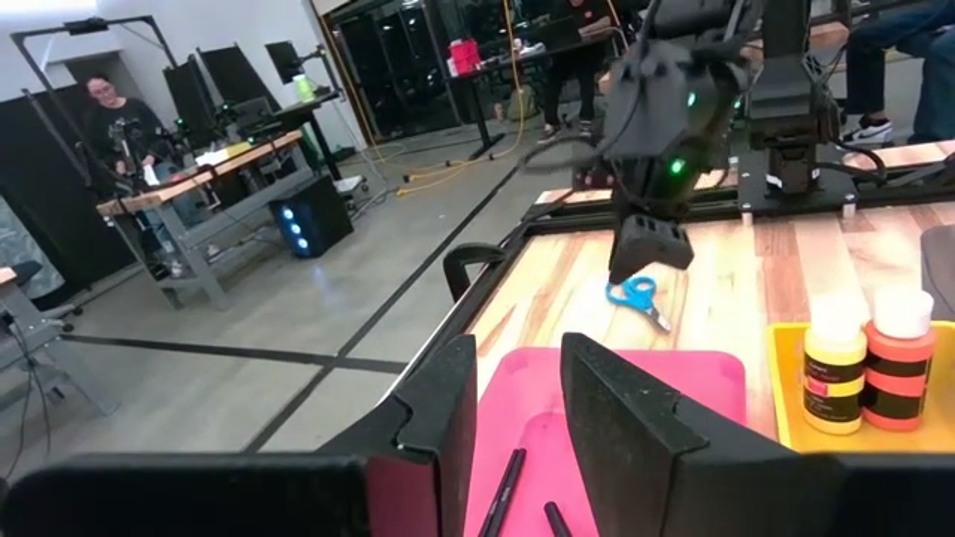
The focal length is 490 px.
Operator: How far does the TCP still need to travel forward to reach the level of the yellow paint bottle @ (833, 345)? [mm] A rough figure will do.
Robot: About 176 millimeters
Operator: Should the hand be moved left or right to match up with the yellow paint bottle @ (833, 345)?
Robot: Right
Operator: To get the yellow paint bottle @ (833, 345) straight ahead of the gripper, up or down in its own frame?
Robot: Down
